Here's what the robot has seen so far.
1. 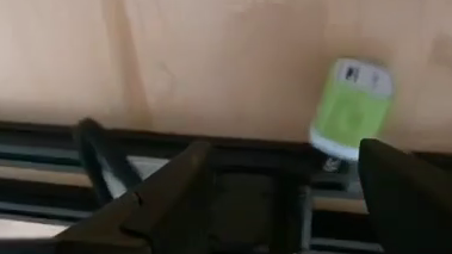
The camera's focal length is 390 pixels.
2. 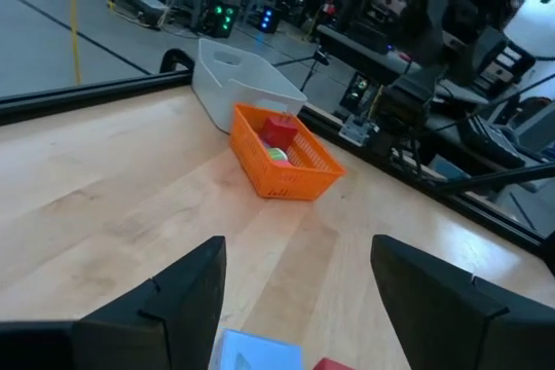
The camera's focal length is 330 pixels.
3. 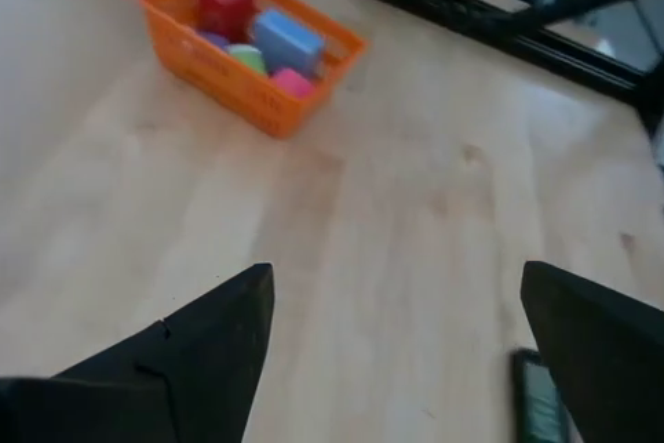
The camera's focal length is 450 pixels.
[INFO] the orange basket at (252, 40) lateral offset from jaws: 10cm to the left
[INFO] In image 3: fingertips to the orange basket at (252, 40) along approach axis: 33cm
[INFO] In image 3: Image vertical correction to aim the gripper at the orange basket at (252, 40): up
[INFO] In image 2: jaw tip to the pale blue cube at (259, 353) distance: 14cm
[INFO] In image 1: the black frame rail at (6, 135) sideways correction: 16cm to the left
